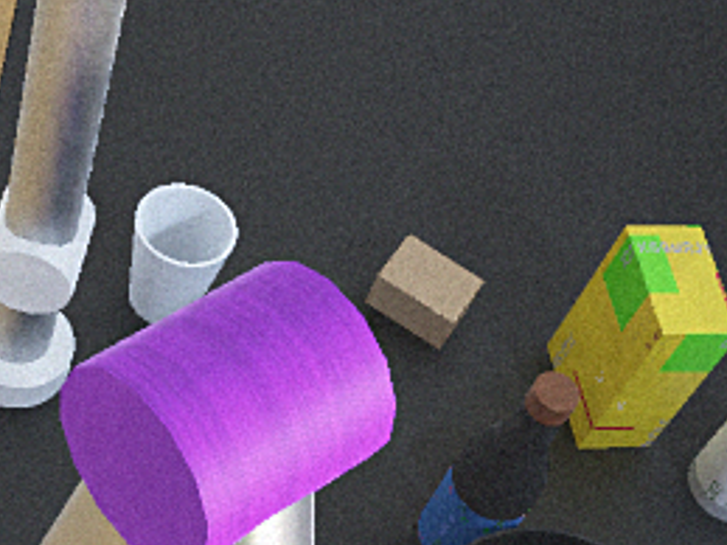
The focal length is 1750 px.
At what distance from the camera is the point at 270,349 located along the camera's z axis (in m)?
0.60

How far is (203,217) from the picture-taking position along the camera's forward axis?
1.32 metres

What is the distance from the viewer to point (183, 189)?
4.273ft

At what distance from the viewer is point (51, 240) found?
1.13 metres

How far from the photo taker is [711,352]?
1.29 meters

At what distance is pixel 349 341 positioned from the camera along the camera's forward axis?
619mm

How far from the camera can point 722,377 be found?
1.46m
